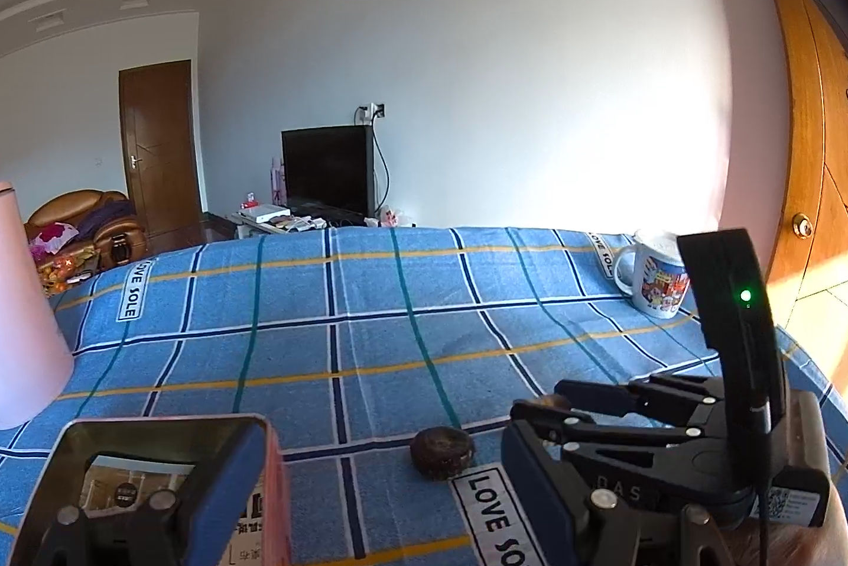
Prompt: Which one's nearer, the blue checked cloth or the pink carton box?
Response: the pink carton box

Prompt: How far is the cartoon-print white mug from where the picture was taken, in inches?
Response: 13.7 in

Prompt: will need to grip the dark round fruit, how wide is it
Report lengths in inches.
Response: 1.5 in

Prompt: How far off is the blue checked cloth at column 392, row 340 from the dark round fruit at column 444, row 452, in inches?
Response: 5.9 in

